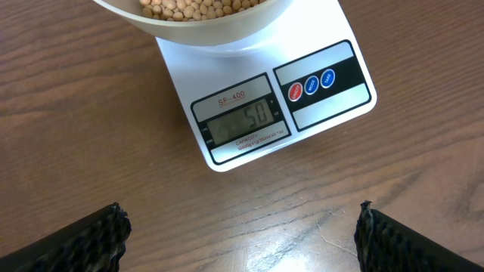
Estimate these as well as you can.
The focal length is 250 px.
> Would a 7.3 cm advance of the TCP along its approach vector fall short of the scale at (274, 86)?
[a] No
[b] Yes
b
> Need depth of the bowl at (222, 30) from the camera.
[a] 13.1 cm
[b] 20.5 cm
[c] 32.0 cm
a
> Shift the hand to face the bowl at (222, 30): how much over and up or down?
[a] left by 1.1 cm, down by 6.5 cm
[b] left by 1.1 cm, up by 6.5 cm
b
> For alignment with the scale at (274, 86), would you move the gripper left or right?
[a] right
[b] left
a
